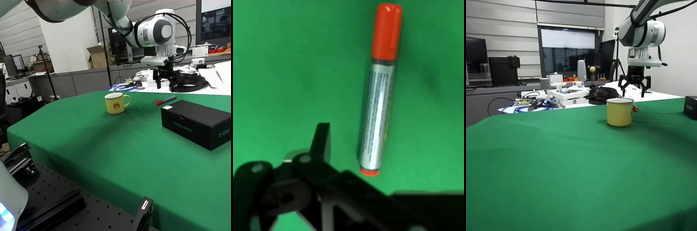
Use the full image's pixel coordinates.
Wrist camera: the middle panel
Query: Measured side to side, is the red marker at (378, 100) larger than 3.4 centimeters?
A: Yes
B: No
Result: B
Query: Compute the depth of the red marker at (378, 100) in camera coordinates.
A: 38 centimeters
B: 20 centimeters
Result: B
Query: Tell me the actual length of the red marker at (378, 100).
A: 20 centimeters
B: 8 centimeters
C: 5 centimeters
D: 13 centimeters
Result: D
